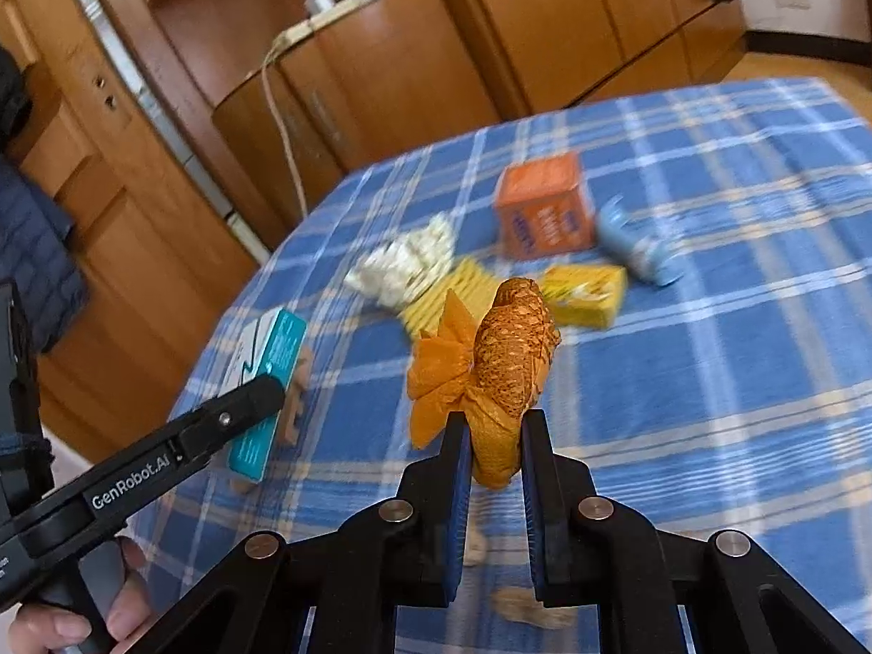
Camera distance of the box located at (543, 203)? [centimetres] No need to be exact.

24

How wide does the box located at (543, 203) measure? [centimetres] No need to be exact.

5

